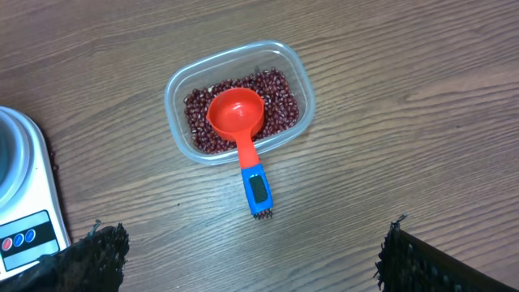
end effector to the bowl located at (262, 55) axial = 0.252 metres
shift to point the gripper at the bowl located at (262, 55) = 0.004 metres to the right, 0.038 metres up
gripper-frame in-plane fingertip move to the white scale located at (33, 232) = 0.274 metres to the left, 0.159 metres down
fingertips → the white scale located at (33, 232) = 0.361 metres
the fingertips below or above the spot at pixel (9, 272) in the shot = above
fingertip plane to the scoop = 0.240 metres
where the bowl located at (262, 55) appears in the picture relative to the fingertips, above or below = above
